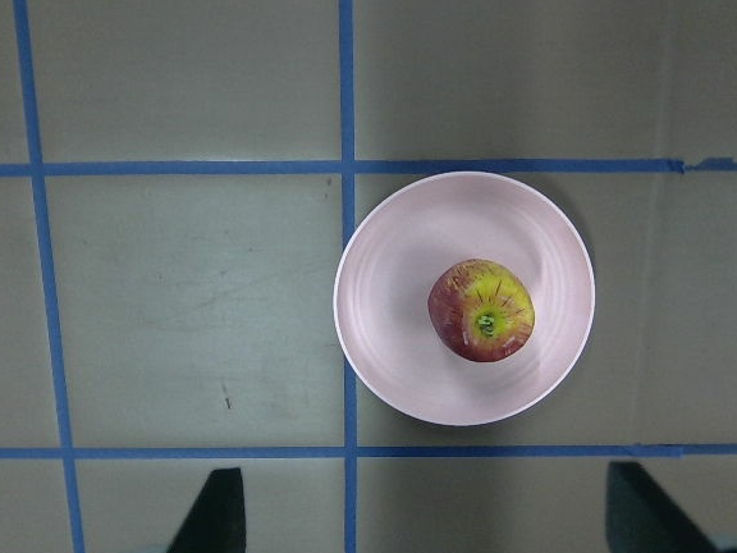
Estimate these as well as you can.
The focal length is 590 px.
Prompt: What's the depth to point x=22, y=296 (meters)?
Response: Point x=22, y=296 sits about 0.481 meters away.

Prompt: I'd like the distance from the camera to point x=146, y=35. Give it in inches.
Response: I'd estimate 17.2 inches.

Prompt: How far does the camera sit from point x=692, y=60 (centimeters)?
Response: Estimated at 43.5 centimeters.

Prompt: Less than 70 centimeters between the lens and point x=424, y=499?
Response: yes

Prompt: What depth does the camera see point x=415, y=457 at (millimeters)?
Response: 508 millimeters from the camera.

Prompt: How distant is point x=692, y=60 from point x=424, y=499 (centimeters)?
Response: I'd say 41.3 centimeters.

